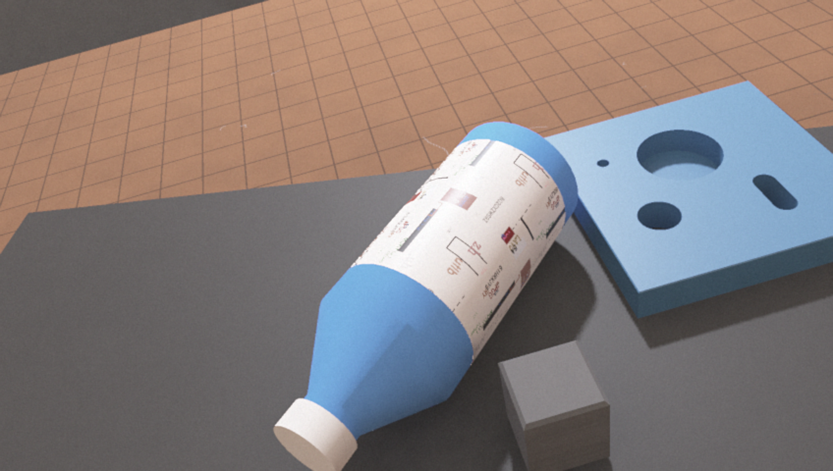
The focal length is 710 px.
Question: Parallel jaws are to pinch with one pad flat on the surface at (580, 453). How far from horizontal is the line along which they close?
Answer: About 0 degrees

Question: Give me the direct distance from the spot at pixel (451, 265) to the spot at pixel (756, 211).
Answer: About 6 inches

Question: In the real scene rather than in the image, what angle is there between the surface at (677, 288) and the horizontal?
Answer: About 90 degrees

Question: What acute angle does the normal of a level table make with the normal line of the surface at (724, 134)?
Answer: About 0 degrees

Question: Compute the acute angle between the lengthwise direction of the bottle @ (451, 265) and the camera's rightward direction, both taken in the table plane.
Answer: About 57 degrees

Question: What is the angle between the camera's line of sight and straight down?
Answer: About 48 degrees

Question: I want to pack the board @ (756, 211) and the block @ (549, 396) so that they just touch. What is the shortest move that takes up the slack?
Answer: About 2 inches

